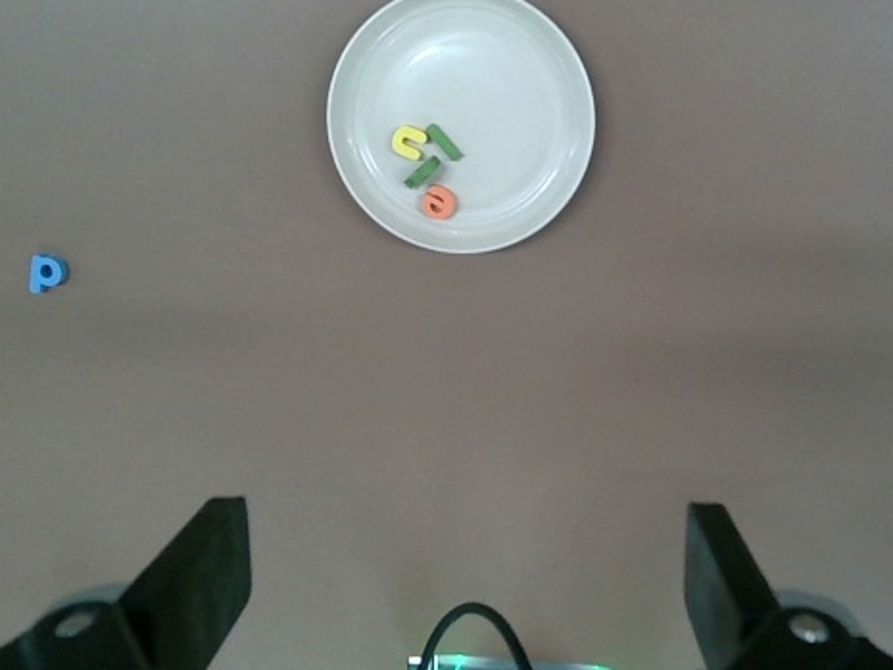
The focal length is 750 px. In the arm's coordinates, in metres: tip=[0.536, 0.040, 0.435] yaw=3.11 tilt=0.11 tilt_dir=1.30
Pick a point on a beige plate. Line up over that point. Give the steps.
Beige plate: pixel (502, 54)
Spot straight below the gripper: (518, 201)
Error right in the image ≈ -0.011 m
Error up in the image ≈ 0.112 m
Image right, in the arm's axes = (cos(yaw), sin(yaw)) = (cos(3.11), sin(3.11)) = (-1.000, 0.032)
Image up, in the arm's axes = (-sin(yaw), cos(yaw)) = (-0.032, -1.000)
Move = error right × image right + error up × image up = -0.011 × (-1.000, 0.032) + 0.112 × (-0.032, -1.000) = (0.007, -0.112) m
Target = tip + move = (0.536, 0.040) + (0.007, -0.112) = (0.543, -0.072) m
Length of the move = √(0.007² + (-0.112)²) = 0.112 m
Lined up already (within 0.02 m)? 0.112 ≥ 0.02, so no
